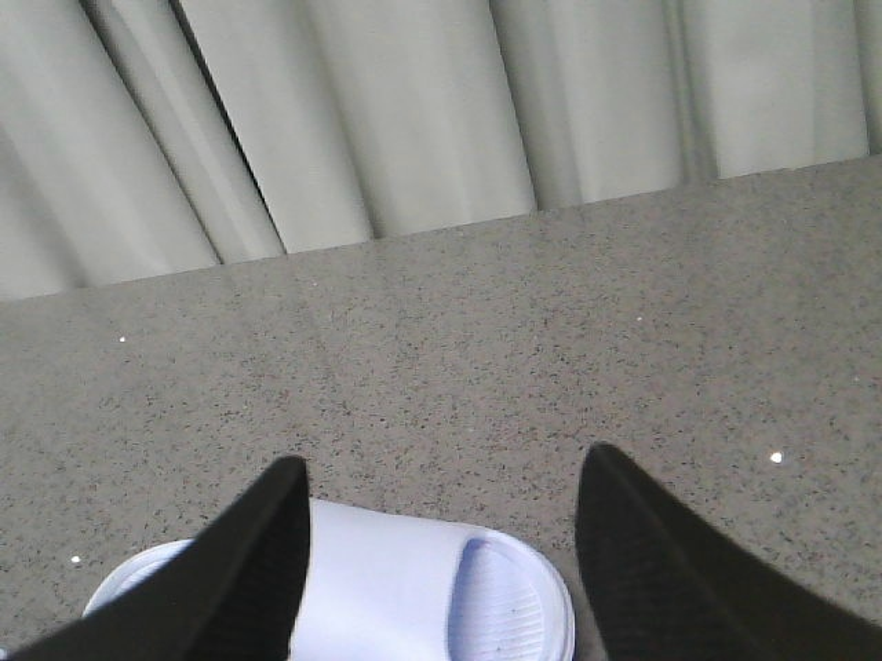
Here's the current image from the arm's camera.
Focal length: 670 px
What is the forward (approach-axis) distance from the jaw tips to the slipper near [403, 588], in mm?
130 mm

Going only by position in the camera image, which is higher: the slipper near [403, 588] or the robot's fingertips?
the robot's fingertips

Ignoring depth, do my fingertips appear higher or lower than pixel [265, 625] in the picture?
higher

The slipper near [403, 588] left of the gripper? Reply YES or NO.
YES

